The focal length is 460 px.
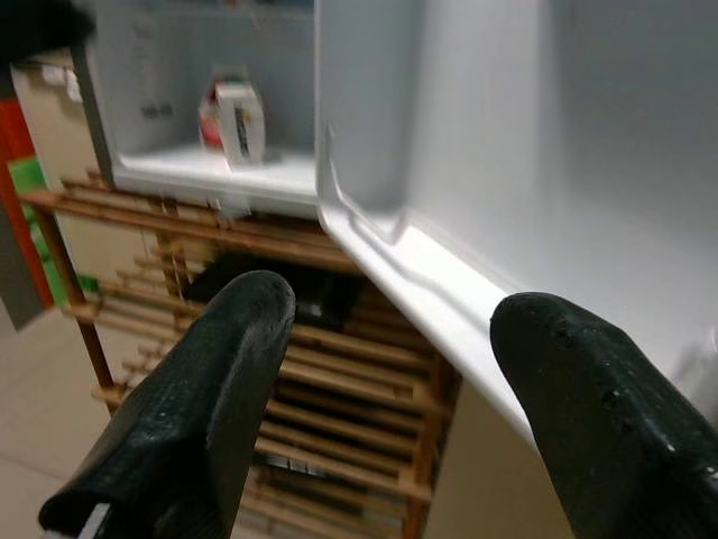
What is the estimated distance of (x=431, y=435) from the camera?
619mm

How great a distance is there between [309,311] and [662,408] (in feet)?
2.092

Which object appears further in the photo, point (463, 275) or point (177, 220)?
point (177, 220)

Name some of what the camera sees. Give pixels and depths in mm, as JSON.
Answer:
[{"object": "carton", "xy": [232, 118], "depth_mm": 591}]

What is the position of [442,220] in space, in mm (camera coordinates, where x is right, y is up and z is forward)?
(60, 31, 328)

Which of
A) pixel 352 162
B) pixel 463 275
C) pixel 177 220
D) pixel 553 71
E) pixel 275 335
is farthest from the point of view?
pixel 177 220

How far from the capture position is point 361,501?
837mm

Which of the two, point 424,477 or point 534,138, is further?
point 424,477

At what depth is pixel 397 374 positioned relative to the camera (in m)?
0.619

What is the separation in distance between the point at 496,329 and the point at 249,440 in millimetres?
58

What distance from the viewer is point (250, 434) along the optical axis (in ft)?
0.252

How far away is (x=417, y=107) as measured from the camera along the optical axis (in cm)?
33.3

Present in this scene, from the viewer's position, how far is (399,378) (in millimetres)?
614

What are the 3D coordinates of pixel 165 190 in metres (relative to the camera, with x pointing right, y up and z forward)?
(-0.261, 0.098, 0.607)

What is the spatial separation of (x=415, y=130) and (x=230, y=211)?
1.037 ft

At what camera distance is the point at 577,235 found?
220mm

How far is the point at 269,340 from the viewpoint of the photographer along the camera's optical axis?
0.088 metres

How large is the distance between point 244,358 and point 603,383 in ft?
0.177
